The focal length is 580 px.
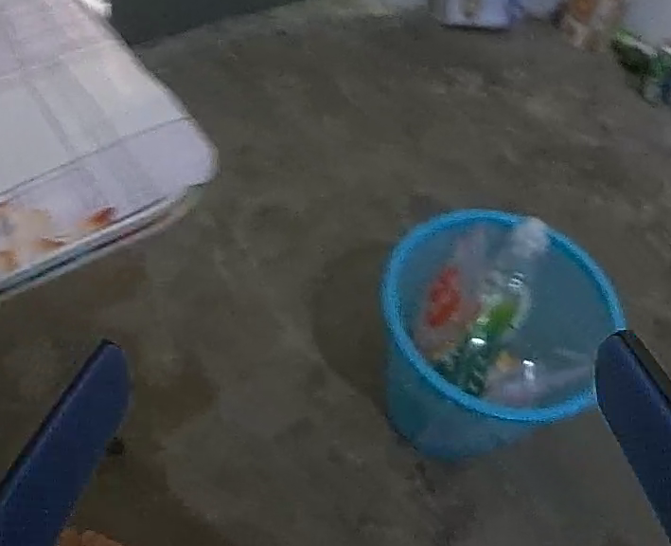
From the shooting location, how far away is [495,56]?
1245 millimetres

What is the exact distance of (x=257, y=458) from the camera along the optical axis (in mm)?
635

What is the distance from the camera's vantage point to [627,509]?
2.062ft

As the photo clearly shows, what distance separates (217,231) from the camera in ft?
2.710

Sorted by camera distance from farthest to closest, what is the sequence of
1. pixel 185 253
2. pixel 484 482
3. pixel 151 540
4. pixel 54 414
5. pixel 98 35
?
pixel 185 253, pixel 484 482, pixel 151 540, pixel 98 35, pixel 54 414

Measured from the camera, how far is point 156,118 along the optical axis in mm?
263

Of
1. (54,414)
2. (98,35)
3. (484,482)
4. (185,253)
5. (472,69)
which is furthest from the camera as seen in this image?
(472,69)

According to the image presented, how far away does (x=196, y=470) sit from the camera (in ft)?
2.019

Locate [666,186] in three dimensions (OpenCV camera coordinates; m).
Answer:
(0.664, -0.155, 1.037)

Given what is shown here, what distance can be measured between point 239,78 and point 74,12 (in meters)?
0.761

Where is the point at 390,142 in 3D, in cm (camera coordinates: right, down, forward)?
(9.5, -22.5, 99.8)

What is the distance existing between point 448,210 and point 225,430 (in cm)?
48.7

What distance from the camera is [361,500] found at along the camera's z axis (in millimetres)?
619

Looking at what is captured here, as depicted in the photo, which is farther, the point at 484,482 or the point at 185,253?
the point at 185,253

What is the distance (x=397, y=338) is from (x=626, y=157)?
2.728 ft

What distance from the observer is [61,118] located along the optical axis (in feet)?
0.859

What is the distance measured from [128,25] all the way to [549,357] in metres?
1.000

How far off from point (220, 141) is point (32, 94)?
68.3 cm

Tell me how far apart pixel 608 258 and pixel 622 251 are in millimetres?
40

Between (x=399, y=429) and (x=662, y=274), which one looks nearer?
(x=399, y=429)

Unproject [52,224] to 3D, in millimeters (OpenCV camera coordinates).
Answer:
(-115, -16, 219)

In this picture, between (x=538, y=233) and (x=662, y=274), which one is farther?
(x=662, y=274)

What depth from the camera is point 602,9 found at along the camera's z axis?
1.260 meters
